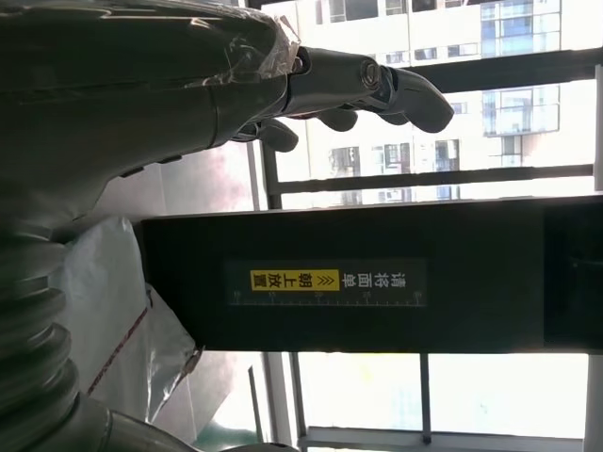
Which one's nearer, the spot at x=557, y=247 or the spot at x=292, y=183?
(1) the spot at x=292, y=183
(2) the spot at x=557, y=247
2
Range to the spot at x=502, y=38?
(1) 4.0 m
(2) 1.3 m
(3) 2.3 m
(4) 7.0 m
3
For my depth test, please say which of the spot at x=565, y=429 and the spot at x=569, y=347 is the farther object.
(1) the spot at x=565, y=429
(2) the spot at x=569, y=347
1
Straight-line distance, the spot at x=502, y=38 to the spot at x=569, y=347?
(1) 1.3 m
(2) 0.6 m
(3) 5.0 m
(4) 2.5 m
4
